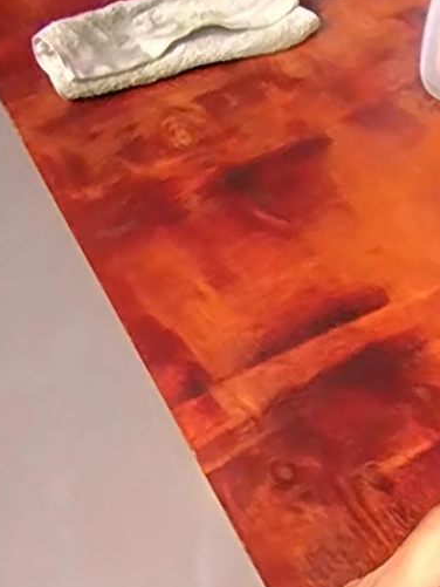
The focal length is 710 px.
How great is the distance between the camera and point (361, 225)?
52.2 centimetres

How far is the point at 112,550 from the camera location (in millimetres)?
1162

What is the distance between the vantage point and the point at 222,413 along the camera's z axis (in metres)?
0.456

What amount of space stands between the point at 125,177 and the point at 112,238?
0.061 meters

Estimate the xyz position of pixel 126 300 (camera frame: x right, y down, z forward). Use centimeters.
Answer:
(-6.7, 0.5, 51.7)

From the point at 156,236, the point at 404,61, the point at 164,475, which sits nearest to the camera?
the point at 156,236

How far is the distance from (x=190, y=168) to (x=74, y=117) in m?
0.131

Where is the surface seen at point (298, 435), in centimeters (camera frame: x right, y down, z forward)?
(4.9, 8.7, 44.2)

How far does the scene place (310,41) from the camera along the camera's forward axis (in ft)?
2.155

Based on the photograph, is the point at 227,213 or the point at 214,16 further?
the point at 214,16

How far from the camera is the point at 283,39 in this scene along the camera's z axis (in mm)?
654

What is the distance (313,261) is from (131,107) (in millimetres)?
242

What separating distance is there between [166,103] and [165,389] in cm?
28.3

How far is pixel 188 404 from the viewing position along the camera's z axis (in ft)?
1.517

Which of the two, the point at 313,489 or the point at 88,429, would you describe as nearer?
the point at 313,489

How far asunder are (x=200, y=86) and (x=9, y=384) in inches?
27.84

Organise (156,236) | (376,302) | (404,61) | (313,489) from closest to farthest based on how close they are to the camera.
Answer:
1. (313,489)
2. (376,302)
3. (156,236)
4. (404,61)

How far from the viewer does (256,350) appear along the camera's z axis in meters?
0.476

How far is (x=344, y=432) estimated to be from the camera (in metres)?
0.440

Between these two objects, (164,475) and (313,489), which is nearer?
(313,489)

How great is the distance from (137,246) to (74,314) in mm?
647

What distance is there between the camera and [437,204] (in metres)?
0.526

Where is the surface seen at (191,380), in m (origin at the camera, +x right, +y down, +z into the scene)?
(-0.019, 0.057, 0.471)
